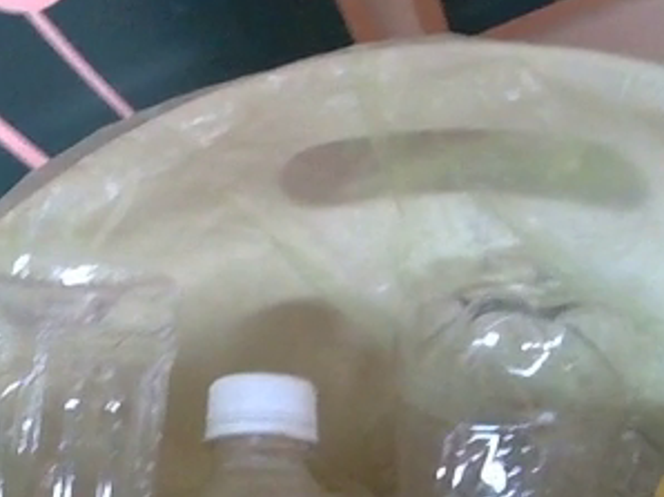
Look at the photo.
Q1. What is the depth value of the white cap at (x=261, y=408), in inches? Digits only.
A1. 8.8

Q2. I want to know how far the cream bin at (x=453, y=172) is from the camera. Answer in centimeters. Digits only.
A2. 22.2

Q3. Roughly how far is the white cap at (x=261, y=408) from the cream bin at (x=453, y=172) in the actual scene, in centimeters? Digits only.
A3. 7.7

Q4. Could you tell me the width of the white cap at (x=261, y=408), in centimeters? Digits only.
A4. 1.5

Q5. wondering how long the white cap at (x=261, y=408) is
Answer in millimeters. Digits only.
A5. 28

